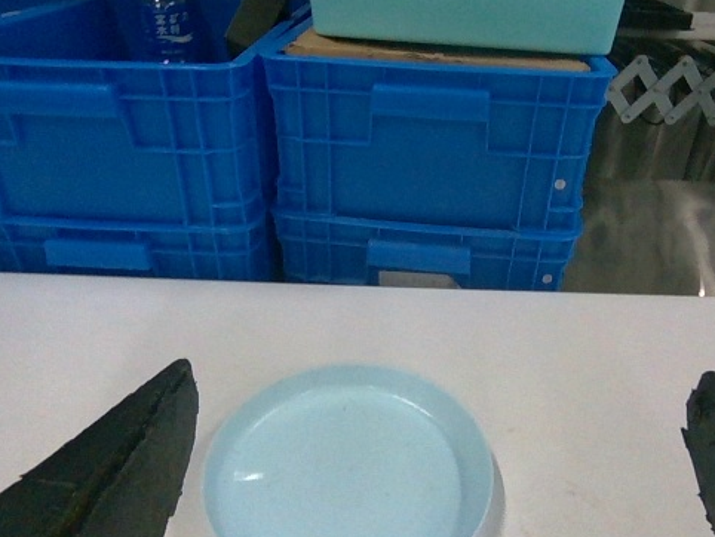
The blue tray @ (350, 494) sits 0.38 meters from the camera.
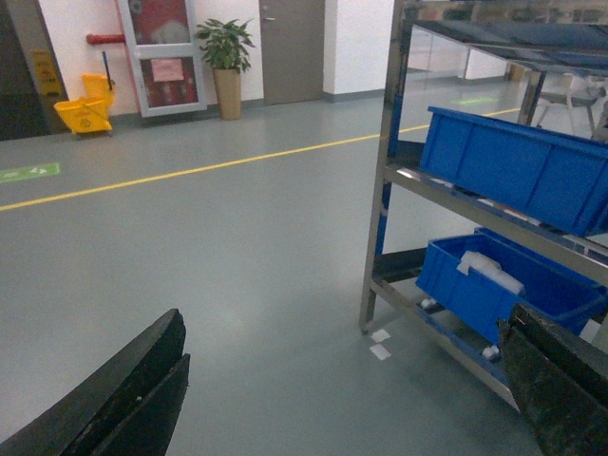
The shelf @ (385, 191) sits 1.16 meters from the camera.
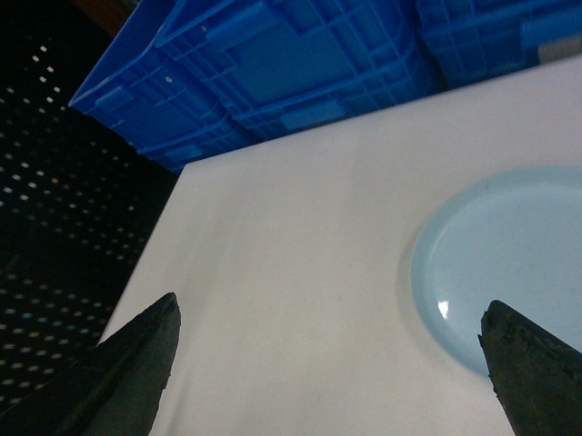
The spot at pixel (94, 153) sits 1.02 meters from the camera.
